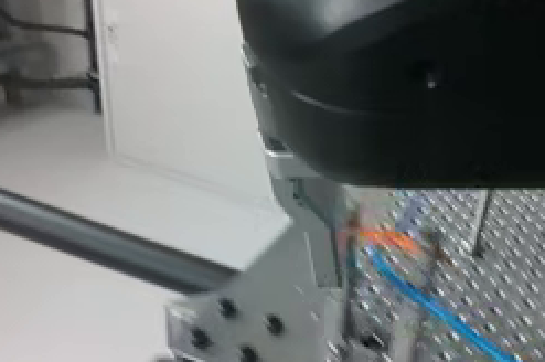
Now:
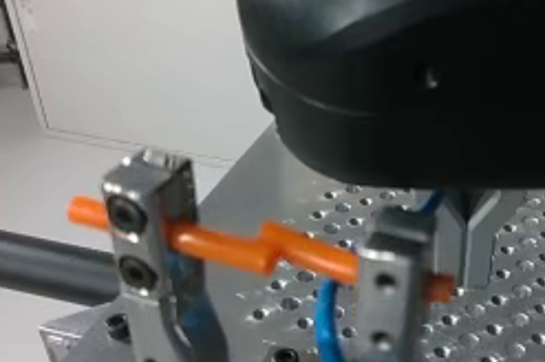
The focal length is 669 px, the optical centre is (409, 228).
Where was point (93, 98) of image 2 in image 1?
[160, 130]
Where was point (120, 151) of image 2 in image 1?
[176, 179]
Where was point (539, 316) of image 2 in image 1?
[518, 341]
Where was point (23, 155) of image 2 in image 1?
[89, 173]
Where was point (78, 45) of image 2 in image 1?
[154, 82]
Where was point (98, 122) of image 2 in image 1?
[160, 151]
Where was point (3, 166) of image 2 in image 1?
[70, 181]
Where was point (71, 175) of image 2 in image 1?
[130, 196]
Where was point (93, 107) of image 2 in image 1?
[159, 137]
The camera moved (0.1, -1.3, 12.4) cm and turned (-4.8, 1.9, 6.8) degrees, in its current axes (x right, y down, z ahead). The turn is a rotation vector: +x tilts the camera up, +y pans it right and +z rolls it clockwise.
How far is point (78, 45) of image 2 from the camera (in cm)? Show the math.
In image 1: (154, 82)
Lens distortion: small
Without the rotation = (154, 82) rotated by (4.8, -1.9, -6.8) degrees = (103, 54)
Parallax in x = 103 − 78 = 25 px
Pixels from centre = 103 − 409 = -306 px
Depth = (focal length × move right − pixels from centre × move ahead) / parallax = (669 × 0.1 − (-306) × 12.4) / 25 = (66.9 − (-3794.4)) / 25 = 3861.3 / 25 = 154.5 cm
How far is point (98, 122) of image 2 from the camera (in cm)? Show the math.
In image 1: (160, 151)
Lens distortion: small
Without the rotation = (160, 151) rotated by (4.8, -1.9, -6.8) degrees = (120, 125)
Parallax in x = 120 − 98 = 22 px
Pixels from centre = 120 − 409 = -289 px
Depth = (focal length × move right − pixels from centre × move ahead) / parallax = (669 × 0.1 − (-289) × 12.4) / 22 = (66.9 − (-3583.6)) / 22 = 3650.5 / 22 = 165.9 cm
